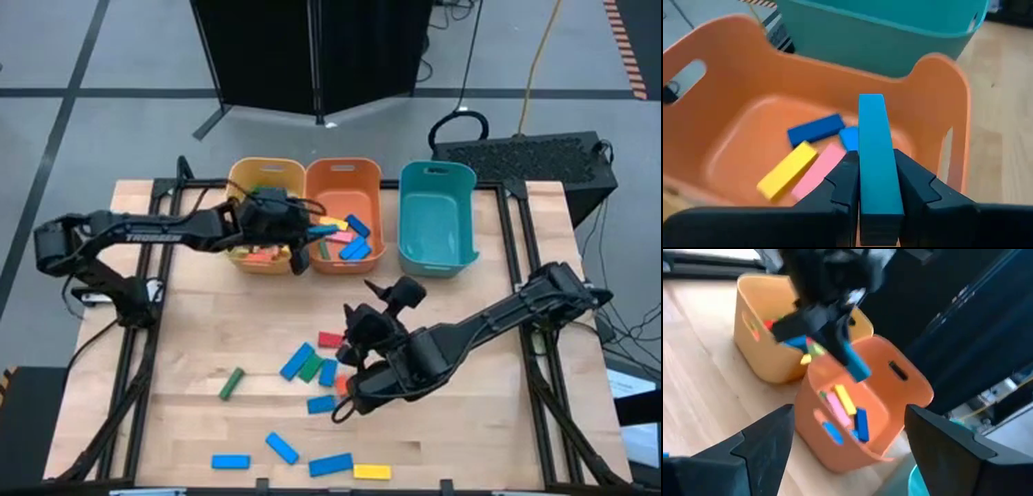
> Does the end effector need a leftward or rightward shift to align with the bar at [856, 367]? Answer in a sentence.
Relative to the end effector, the bar at [856, 367] falls on the right.
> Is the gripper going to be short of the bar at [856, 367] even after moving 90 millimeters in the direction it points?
yes
